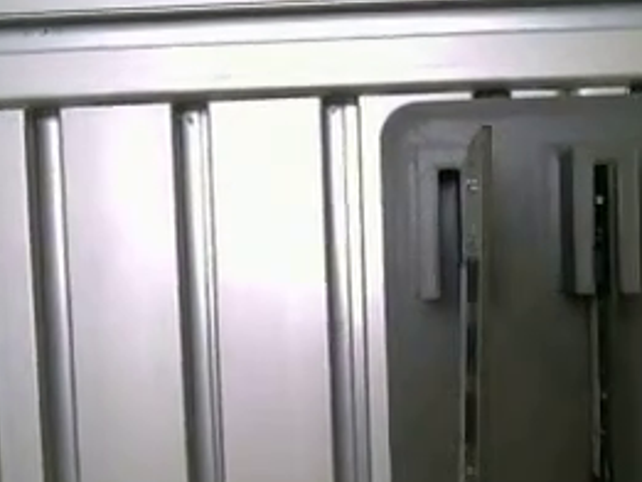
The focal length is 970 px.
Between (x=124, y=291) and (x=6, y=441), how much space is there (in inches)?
2.05

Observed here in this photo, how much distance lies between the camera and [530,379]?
24.0 cm

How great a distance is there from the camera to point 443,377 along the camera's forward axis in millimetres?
243

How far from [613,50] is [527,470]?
110 millimetres

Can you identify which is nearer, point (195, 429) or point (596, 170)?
point (596, 170)

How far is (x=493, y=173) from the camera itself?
0.243 m

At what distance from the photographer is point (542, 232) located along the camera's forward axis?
0.789 feet

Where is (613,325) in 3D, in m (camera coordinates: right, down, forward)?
(0.073, 0.021, 0.236)

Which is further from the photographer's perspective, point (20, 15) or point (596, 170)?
point (20, 15)

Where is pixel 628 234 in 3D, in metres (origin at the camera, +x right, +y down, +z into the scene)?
(0.071, -0.001, 0.219)

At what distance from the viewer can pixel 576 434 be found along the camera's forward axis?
238 millimetres

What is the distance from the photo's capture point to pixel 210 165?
0.859 feet

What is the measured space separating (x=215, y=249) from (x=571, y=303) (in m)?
0.094

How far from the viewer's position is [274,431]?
256mm

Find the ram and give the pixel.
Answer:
(471, 372)

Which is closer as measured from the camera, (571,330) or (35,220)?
(571,330)

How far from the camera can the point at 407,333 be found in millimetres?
246

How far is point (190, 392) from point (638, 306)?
119 mm
